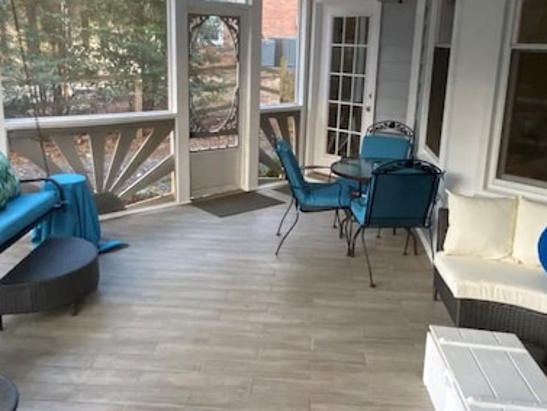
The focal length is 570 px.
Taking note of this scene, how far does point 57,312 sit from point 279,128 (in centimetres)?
392

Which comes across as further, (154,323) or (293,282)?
(293,282)

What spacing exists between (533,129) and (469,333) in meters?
1.76

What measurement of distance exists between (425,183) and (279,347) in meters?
1.71

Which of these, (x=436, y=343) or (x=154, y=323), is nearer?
(x=436, y=343)

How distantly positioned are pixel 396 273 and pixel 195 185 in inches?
106

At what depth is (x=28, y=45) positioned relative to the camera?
4927 millimetres

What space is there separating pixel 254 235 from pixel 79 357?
232cm

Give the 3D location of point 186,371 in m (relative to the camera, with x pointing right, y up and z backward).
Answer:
(-0.47, -0.89, -3.13)

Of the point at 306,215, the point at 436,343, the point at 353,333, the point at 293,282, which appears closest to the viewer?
the point at 436,343

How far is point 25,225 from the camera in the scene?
3942 millimetres

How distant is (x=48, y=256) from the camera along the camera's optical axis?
12.6 feet

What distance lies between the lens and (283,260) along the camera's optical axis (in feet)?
15.5

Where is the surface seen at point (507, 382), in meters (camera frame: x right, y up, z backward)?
(1.02, -0.77, -2.58)

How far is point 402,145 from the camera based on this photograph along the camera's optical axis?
565cm

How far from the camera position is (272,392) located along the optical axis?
2969mm

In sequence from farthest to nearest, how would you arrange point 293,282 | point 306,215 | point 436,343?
1. point 306,215
2. point 293,282
3. point 436,343

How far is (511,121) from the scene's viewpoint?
4.12 m

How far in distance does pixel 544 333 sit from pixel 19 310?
3.03m

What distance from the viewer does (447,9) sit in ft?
16.2

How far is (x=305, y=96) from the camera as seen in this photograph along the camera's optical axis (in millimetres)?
7034

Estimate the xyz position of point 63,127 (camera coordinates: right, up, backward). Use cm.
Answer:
(-194, 72, -520)

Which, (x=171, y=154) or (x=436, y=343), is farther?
(x=171, y=154)
